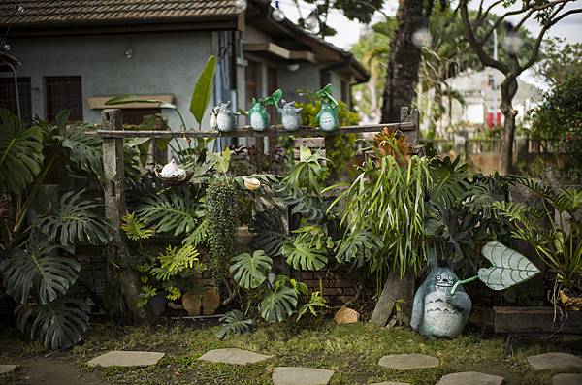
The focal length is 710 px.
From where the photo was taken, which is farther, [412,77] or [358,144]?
[358,144]

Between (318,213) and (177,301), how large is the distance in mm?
1568

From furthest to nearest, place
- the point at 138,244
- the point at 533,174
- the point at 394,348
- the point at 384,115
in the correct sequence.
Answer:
1. the point at 533,174
2. the point at 384,115
3. the point at 138,244
4. the point at 394,348

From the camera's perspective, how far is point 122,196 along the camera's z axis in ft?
20.1

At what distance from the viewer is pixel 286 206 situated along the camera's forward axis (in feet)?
19.8

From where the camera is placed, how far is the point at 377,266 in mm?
5758

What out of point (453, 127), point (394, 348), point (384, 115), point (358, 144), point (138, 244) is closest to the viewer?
point (394, 348)

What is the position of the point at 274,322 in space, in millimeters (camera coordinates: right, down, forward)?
(-131, 1063, 5785)

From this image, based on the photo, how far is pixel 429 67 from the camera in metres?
26.8

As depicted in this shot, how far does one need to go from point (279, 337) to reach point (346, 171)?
9.95 m

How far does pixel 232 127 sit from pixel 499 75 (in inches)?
1394

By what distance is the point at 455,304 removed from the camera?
541 cm

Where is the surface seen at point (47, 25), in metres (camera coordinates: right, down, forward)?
(-3.63, -2.48, 10.53)

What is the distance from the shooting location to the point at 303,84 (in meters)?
15.7

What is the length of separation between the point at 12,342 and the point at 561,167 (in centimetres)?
1120

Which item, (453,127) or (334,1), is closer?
(334,1)

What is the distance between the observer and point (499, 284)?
4.99 metres

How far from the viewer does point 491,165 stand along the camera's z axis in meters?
18.5

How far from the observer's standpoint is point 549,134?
50.2ft

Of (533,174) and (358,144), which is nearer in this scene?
(533,174)

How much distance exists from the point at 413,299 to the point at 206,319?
1.80 metres

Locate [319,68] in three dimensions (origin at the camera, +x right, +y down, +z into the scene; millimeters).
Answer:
(644, -2793, 15922)

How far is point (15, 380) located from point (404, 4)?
9.36 metres
